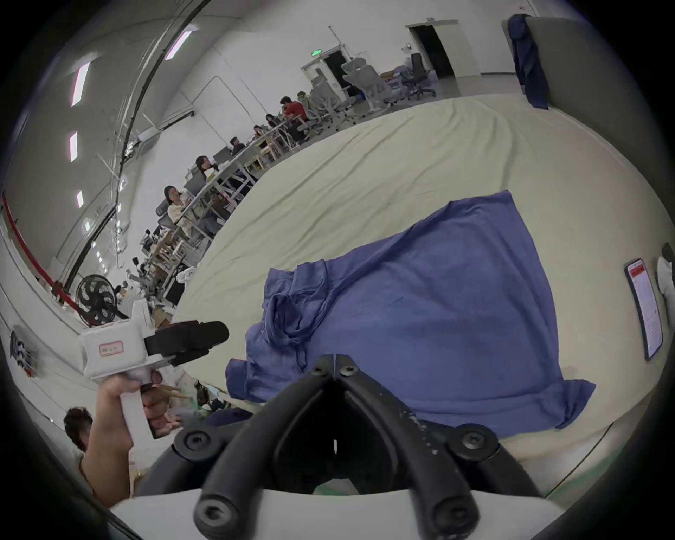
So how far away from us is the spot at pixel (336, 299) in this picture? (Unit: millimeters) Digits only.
338

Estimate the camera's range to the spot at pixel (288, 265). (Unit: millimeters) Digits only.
473

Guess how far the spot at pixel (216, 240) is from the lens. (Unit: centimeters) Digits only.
99

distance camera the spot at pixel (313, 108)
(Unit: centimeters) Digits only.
369

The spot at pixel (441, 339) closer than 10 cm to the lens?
no

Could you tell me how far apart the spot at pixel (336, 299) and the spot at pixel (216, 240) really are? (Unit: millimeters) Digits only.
973

